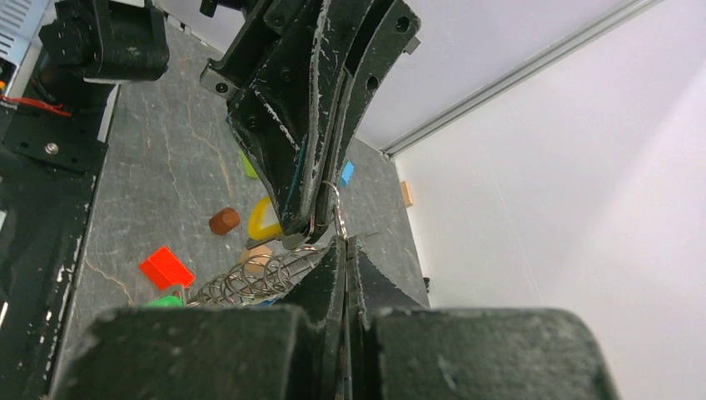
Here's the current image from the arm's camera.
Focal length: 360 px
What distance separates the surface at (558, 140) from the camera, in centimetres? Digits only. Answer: 79.4
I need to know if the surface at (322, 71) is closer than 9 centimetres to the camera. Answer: No
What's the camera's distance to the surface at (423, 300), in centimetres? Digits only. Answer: 83.7
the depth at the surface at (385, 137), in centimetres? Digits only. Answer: 104.2
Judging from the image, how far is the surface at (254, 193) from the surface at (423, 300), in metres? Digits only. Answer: 0.485
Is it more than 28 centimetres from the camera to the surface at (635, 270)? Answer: Yes
